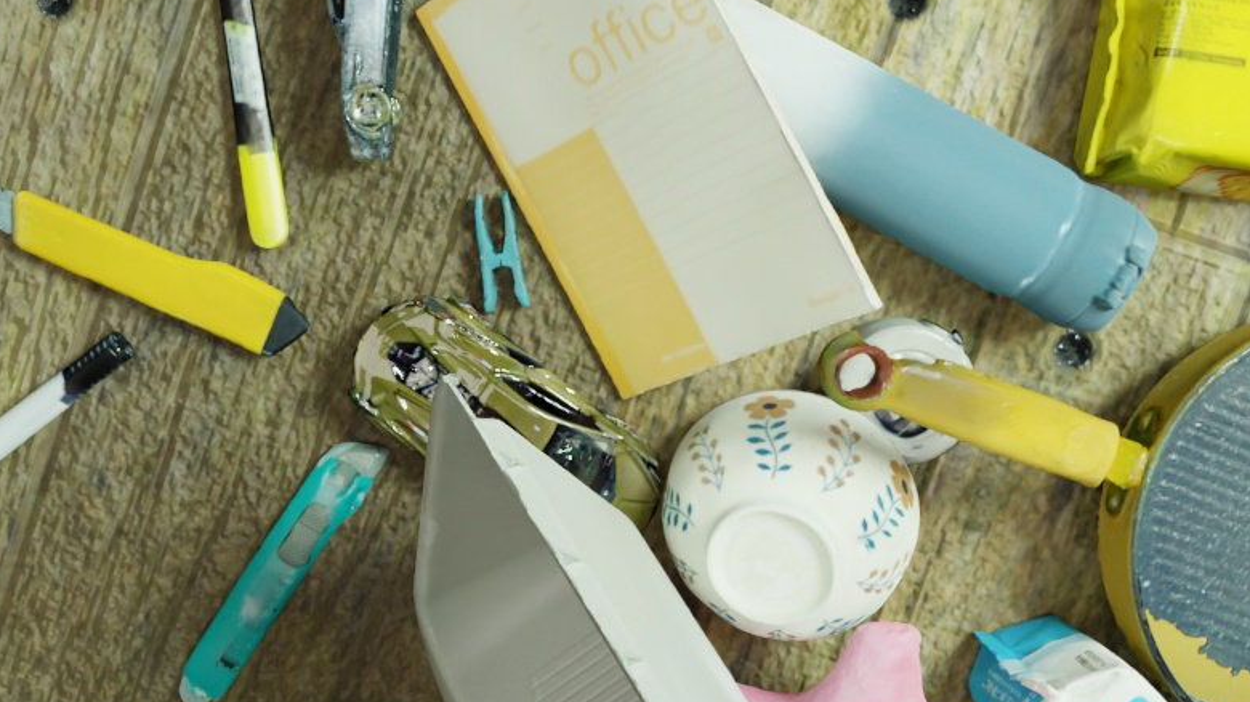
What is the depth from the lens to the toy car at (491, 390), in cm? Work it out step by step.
Edges: (371, 322), (641, 530)
Physical size parallel to the image plane: about 15.6 cm
Size in the image = sqrt((641 - 371)^2 + (530 - 322)^2) = 341 px
Focal length: about 1470 px
Depth = focal length * physical size / size in the image = 1470 * 15.6 / 341 = 67.2 cm
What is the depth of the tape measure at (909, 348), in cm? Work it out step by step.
Edges: (907, 317), (907, 464)
Physical size parallel to the image plane: about 6.6 cm
Size in the image = 464 - 317 = 147 px
Depth = focal length * physical size / size in the image = 1470 * 6.6 / 147 = 66.0 cm
